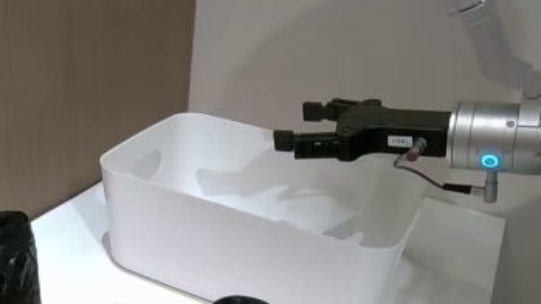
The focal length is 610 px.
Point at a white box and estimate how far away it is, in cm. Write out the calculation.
Position in the image: (216, 214)
Opposite edges: (102, 160), (396, 263)
Size in the image = √((396 − 102)² + (263 − 160)²) = 312 px
Actual size ≈ 29.2 cm
Distance from the camera = focal length × actual size ÷ size in the image = 610 × 29.2 ÷ 312 = 57.1 cm
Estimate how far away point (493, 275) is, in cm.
69.0
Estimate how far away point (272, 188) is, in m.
0.712
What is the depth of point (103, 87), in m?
0.751
